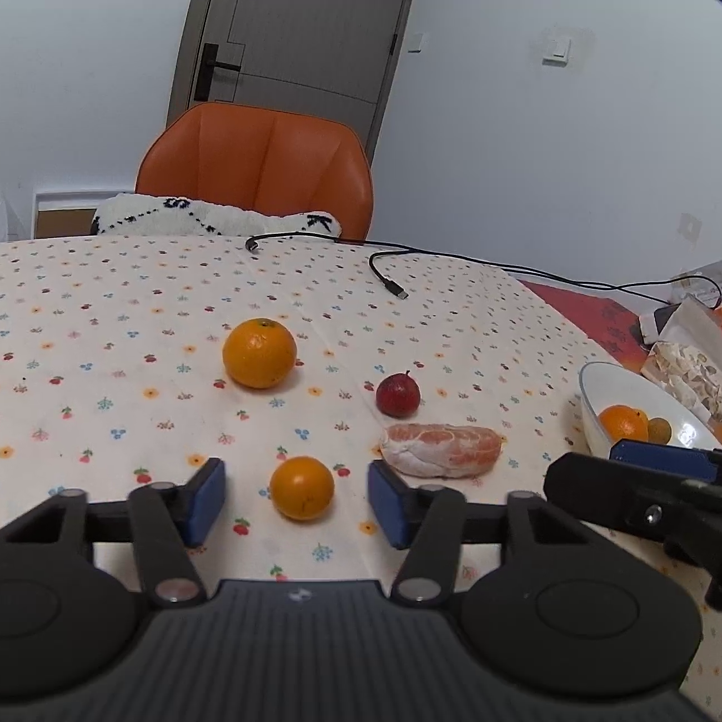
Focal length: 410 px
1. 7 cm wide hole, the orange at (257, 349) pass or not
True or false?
true
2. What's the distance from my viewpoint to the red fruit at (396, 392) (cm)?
~22 cm
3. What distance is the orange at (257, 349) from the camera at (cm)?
~21 cm
